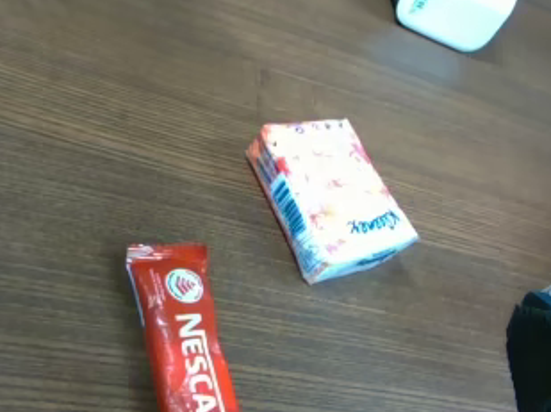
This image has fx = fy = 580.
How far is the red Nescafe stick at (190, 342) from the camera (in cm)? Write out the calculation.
True size: about 2.5 cm
Edge pixels: (148, 352), (218, 337)
Apparent size = sqrt((218 - 148)^2 + (352 - 337)^2) = 72 px
Distance from the camera = focal length * true size / apparent size = 580 * 2.5 / 72 = 20.1 cm
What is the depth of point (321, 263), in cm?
24.5
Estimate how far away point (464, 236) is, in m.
0.325
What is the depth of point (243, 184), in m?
0.284
